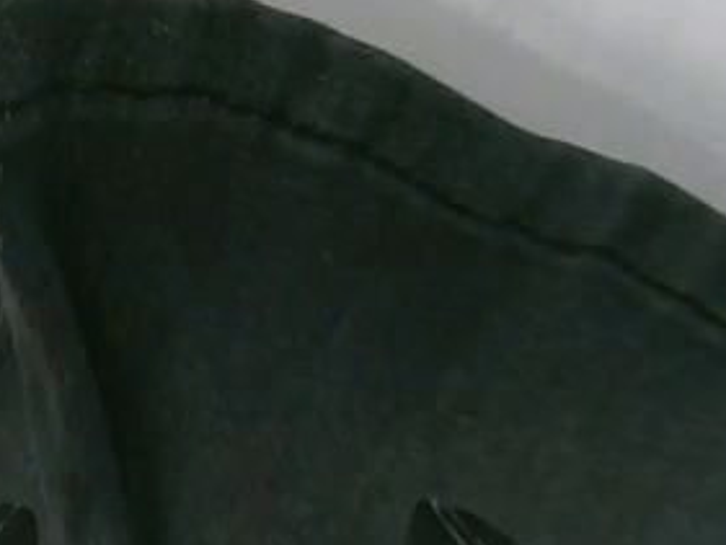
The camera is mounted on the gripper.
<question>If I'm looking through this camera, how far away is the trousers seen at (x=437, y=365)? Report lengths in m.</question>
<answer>It's 0.180 m away.</answer>
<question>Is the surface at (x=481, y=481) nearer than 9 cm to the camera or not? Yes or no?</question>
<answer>No</answer>
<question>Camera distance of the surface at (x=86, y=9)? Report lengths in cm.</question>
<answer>The camera is 14.2 cm from the surface at (x=86, y=9).</answer>
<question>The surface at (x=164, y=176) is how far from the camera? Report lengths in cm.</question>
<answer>Roughly 15.7 cm from the viewpoint.</answer>
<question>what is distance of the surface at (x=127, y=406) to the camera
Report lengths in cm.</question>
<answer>I'd say 17.1 cm.</answer>
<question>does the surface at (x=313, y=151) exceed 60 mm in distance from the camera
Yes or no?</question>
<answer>Yes</answer>
